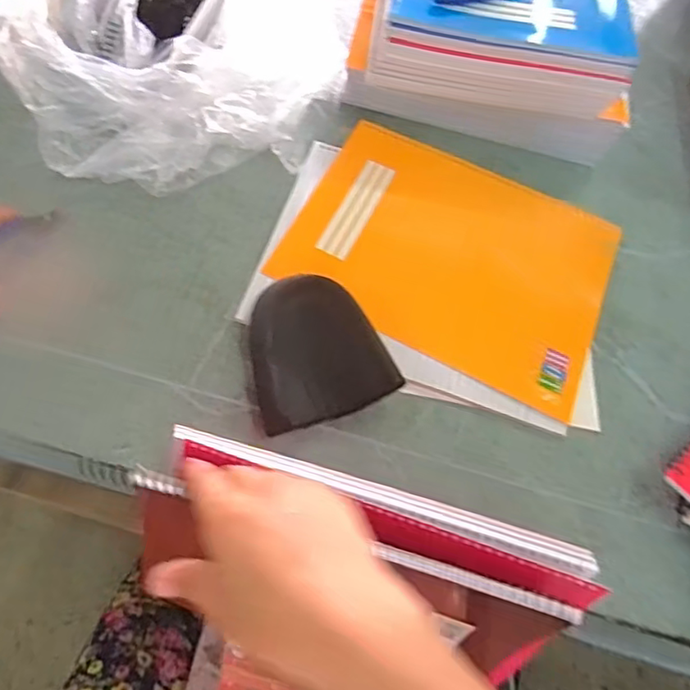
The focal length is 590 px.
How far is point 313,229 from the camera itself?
1.601 feet

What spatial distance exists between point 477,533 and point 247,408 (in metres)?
0.165

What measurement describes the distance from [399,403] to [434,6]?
331mm

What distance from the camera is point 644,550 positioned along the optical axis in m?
0.436

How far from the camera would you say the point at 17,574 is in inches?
44.57

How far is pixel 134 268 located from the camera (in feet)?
1.496

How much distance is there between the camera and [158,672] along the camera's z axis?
0.481 meters

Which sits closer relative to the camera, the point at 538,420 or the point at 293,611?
the point at 293,611

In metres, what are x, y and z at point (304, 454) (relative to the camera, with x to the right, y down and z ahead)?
(-0.030, 0.070, 0.412)

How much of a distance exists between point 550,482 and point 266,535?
249 millimetres

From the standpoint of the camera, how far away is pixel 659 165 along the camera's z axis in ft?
1.917

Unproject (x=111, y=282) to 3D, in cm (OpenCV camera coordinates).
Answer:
(-18.6, -5.0, 44.6)

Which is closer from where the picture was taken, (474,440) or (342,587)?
(342,587)

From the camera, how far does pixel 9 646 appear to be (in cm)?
112.0

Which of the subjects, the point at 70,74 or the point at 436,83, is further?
the point at 436,83

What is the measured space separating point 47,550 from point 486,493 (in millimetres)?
1031

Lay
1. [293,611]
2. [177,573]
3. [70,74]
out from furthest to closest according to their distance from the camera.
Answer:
[70,74] > [177,573] > [293,611]

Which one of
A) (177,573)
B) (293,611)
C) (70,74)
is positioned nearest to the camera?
(293,611)

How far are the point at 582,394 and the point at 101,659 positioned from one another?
419mm

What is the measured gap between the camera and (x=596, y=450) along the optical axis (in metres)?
0.454

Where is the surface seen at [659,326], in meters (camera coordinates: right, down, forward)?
(0.245, -0.020, 0.511)

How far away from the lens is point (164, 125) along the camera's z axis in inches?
18.66

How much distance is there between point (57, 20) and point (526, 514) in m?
0.565
